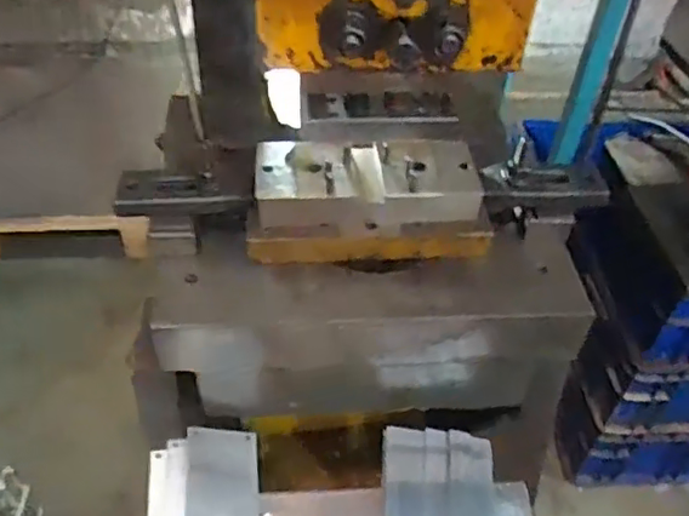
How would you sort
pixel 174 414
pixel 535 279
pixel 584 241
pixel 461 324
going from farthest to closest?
pixel 584 241 → pixel 174 414 → pixel 535 279 → pixel 461 324

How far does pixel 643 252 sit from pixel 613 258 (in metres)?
0.070

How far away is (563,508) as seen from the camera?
116.9cm

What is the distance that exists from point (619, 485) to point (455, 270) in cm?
80.4

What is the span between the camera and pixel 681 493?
1138mm

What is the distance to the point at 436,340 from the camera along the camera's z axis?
0.557 metres

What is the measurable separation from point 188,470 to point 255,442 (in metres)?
0.066

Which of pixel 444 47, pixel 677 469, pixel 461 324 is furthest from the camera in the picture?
pixel 677 469

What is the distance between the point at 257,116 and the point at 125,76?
1.259 metres

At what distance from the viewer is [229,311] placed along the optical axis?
0.570 m

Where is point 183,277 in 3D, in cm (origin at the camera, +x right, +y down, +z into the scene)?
(-13.4, 1.7, 57.3)

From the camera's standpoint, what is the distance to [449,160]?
23.28 inches

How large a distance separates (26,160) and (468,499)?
3.585 feet

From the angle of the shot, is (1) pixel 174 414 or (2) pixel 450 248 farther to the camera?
(1) pixel 174 414

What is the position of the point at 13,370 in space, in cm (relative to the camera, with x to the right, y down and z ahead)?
(-63.8, 21.7, 132.9)

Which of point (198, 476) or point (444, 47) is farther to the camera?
point (198, 476)

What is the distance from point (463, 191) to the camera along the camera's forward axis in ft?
1.857

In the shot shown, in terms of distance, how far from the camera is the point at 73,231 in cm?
134.0

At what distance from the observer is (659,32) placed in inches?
67.35

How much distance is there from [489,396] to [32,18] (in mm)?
1460

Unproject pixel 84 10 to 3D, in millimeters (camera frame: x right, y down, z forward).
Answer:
(-616, -587, 1629)

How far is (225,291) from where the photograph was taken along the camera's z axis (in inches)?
22.64

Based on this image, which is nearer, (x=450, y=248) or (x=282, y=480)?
(x=450, y=248)
